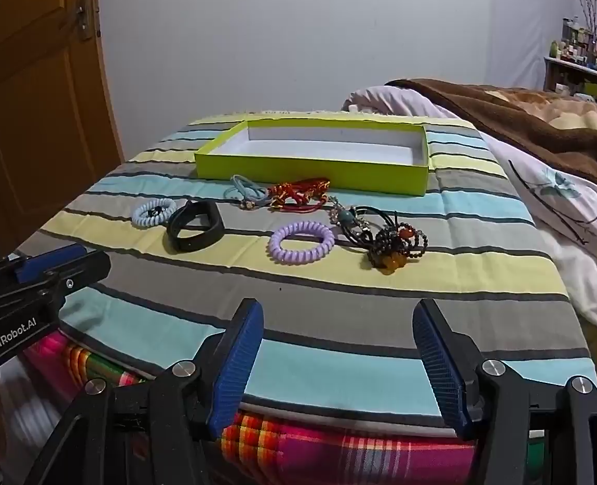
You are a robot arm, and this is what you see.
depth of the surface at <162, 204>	13.5 inches
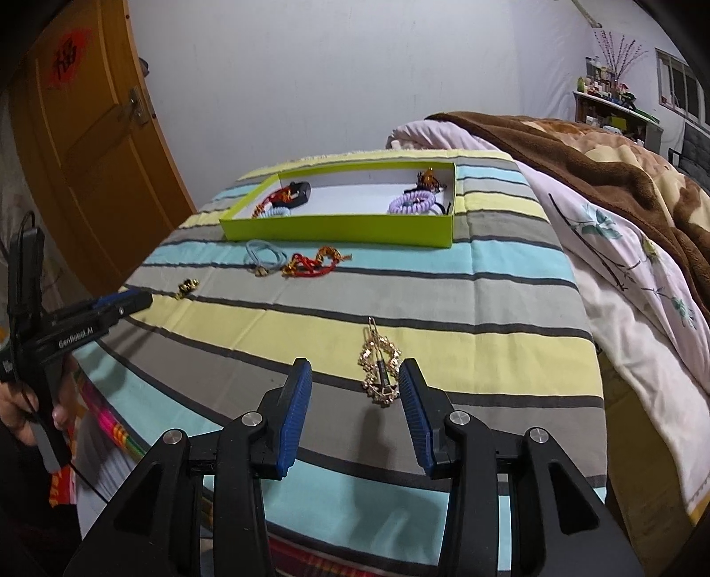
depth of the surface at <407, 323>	7.4 inches
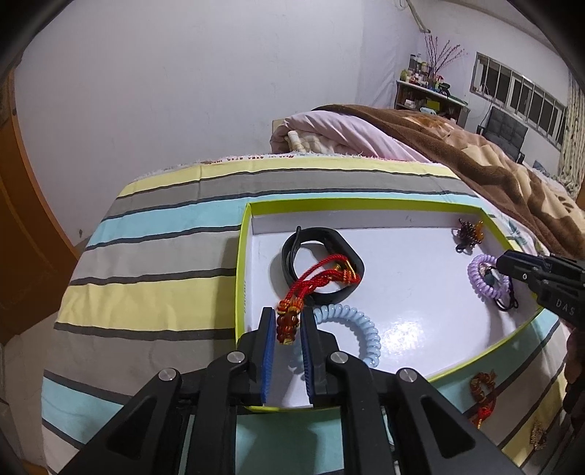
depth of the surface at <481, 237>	7.1 inches
